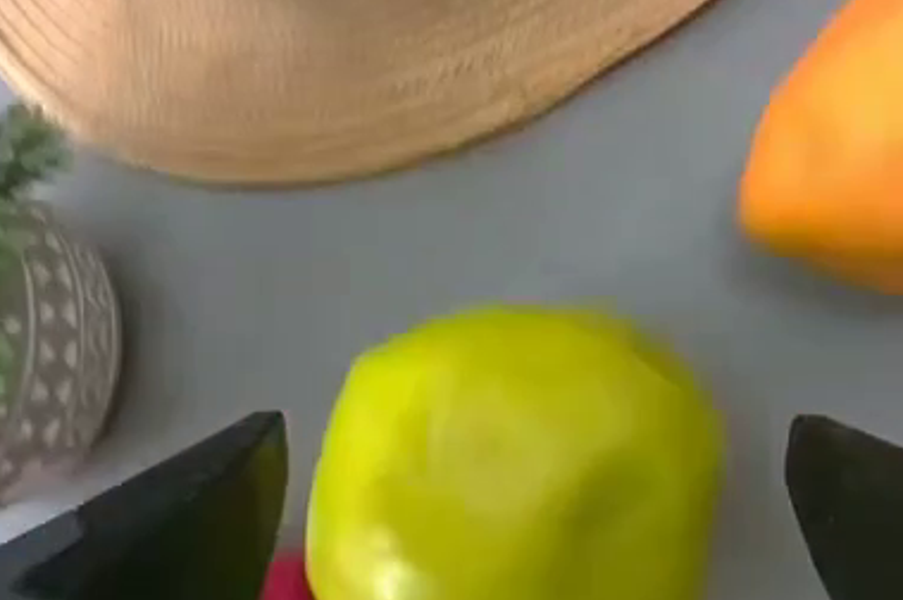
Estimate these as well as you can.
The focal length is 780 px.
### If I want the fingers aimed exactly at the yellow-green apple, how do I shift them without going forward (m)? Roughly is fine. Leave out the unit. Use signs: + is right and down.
(0.00, 0.01)

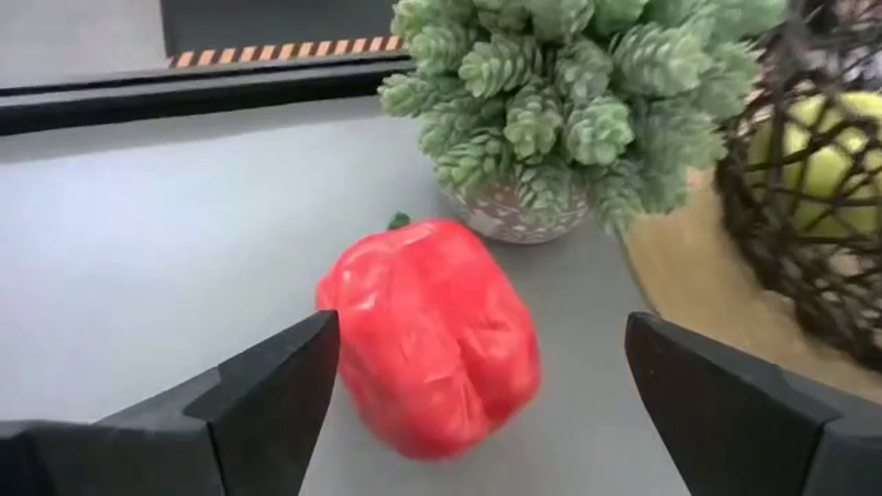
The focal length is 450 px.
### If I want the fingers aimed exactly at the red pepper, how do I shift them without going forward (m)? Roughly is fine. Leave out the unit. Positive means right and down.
(-0.02, 0.02)

